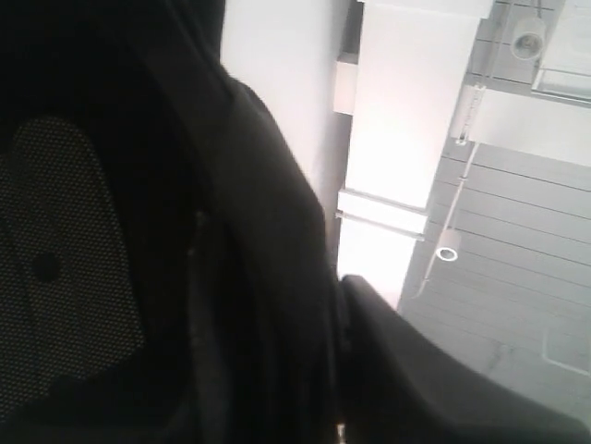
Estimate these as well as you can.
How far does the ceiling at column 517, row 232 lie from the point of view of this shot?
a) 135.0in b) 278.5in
a) 135.0in
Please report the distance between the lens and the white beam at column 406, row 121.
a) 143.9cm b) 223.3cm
b) 223.3cm
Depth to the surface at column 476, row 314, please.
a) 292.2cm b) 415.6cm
b) 415.6cm
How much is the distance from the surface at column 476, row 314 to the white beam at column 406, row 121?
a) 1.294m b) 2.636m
b) 2.636m
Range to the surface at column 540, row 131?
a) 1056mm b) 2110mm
b) 2110mm
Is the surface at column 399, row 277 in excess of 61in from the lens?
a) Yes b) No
a) Yes
